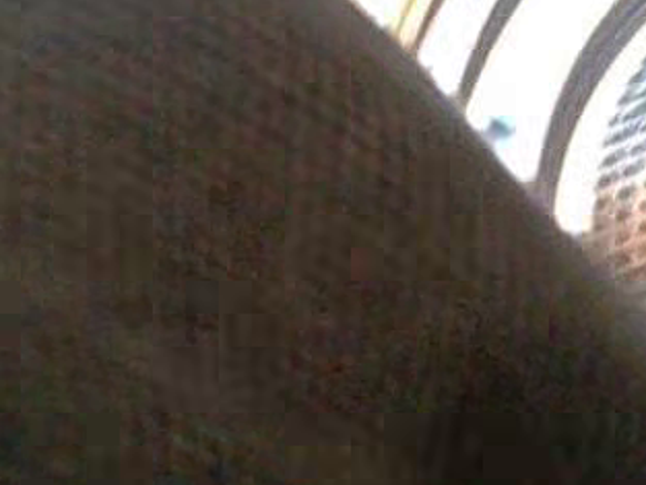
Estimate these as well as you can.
distance camera pixel (638,75)
(Unit: mm) 439
which is nearer, pixel (360,11) or pixel (595,170) pixel (360,11)
How far apart, point to point, are pixel (595,170) and pixel (360,11)? (Unit: mm) 405
